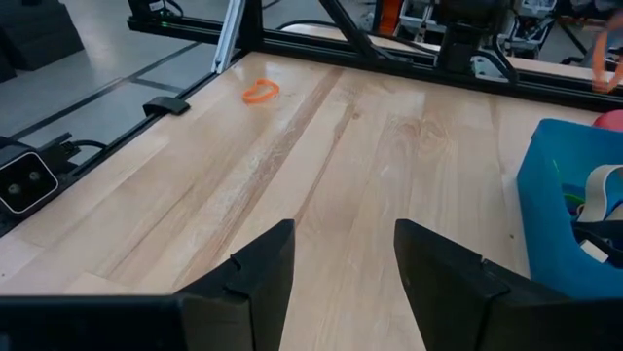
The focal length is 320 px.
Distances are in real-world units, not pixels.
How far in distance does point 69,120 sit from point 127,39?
4.451 ft

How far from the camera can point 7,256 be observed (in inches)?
9.99

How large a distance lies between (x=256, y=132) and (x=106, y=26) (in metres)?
3.613

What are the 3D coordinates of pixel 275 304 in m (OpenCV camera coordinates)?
(-0.009, 0.031, 0.078)

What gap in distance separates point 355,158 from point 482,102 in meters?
0.250

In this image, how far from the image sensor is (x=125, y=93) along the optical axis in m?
2.138

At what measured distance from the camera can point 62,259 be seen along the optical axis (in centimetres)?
25.4

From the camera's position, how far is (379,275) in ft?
0.835

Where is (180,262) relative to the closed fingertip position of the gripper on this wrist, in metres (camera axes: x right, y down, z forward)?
(-0.118, 0.051, 0.147)

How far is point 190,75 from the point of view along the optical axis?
2362 mm

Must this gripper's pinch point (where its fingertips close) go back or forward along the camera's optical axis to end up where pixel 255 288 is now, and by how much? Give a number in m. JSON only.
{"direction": "back", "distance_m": 0.047}

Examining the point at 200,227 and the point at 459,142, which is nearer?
the point at 200,227

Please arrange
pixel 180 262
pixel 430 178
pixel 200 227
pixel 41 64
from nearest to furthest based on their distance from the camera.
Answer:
1. pixel 180 262
2. pixel 200 227
3. pixel 430 178
4. pixel 41 64

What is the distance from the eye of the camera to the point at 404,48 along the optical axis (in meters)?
0.607

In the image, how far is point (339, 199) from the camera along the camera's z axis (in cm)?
31.6

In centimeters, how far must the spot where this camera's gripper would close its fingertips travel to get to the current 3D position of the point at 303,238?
17.5

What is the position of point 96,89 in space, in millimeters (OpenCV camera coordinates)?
(-1500, -611, 2171)

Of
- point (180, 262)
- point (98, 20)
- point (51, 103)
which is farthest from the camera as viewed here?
point (98, 20)

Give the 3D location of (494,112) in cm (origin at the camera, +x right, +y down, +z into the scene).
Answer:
(26.1, -9.3, 45.2)

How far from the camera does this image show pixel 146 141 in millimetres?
373

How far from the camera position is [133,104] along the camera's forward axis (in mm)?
2023

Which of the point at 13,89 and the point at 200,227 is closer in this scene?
the point at 200,227

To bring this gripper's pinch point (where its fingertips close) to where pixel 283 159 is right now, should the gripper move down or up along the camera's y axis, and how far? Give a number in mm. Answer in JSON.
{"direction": "up", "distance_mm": 39}

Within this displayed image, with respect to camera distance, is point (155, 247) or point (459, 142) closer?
point (155, 247)

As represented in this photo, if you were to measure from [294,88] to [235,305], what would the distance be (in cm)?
46.3

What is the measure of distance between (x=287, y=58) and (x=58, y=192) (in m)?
0.406

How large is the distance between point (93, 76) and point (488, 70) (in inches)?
105.42
